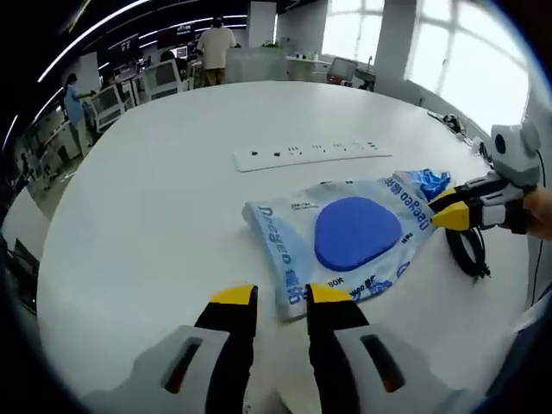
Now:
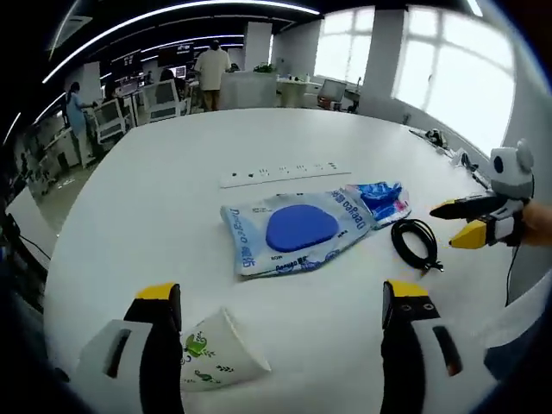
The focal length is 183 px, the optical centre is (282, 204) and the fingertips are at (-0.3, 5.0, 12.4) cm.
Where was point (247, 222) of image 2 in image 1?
[286, 227]
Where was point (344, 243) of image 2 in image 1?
[412, 252]
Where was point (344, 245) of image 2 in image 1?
[412, 254]
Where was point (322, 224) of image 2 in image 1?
[383, 225]
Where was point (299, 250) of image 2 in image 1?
[362, 266]
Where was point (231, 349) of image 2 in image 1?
out of view
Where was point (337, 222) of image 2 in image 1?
[399, 222]
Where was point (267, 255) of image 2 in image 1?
[322, 280]
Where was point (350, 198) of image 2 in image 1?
[409, 189]
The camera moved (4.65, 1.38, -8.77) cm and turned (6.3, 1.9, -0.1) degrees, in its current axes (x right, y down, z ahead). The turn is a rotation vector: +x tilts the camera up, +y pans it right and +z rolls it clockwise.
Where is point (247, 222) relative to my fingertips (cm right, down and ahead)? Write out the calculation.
In image 1: (286, 227)
Lens distortion: small
Corrected for the turn = (286, 227) rotated by (-6.3, -1.9, 0.1) degrees = (280, 248)
Shift in x = 280 − 247 = 33 px
Pixels from centre = 280 − 282 = -2 px
Depth = (focal length × move right − pixels from centre × move ahead) / shift = (183 × 4.65 − (-2) × (-8.77)) / 33 = (850.95 − 17.54) / 33 = 833.41 / 33 = 25.3 cm
Right of the camera = (x − centre x) × depth / focal length = (247 − 282) × 25.3 / 183 = -4.8 cm
Down from the camera = (y − centre y) × depth / focal length = (222 − 204) × 25.3 / 183 = 2.5 cm
From the fingertips = (right, down, depth) − fingertips = (-4.8, 2.5, 25.3) − (-0.3, 5.0, 12.4) = (-4.5, -2.5, 12.9) cm
Between the fingers? no
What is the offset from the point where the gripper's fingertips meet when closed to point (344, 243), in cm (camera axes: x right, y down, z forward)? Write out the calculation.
In image 1: (412, 252)
Lens distortion: too large to triangulate
Depth by eye ≈ 24.1 cm
Right of the camera ≈ 8.7 cm
Down from the camera ≈ 5.4 cm
From the fingertips = (right, down, depth) − fingertips = (8.7, 5.4, 24.1) − (-0.3, 5.0, 12.4) = (9.0, 0.4, 11.7) cm
Between the fingers? no
